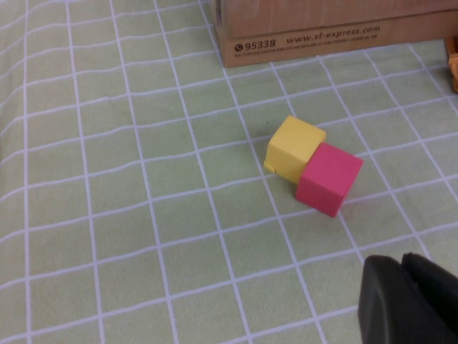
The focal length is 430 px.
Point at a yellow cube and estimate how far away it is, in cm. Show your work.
Pixel: (296, 140)
Edge pixels: (276, 173), (308, 123)
Size in the image = √((308 − 276)² + (173 − 123)²) = 59 px
Real size ≈ 4.9 cm
Depth = focal length × real size / size in the image = 430 × 4.9 / 59 = 35.7 cm
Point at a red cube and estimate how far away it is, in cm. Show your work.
Pixel: (328, 177)
Edge pixels: (313, 207), (341, 150)
Size in the image = √((341 − 313)² + (207 − 150)²) = 64 px
Real size ≈ 5.0 cm
Depth = focal length × real size / size in the image = 430 × 5.0 / 64 = 33.6 cm
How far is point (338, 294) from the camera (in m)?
0.32
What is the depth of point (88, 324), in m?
0.31
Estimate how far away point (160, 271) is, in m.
0.33
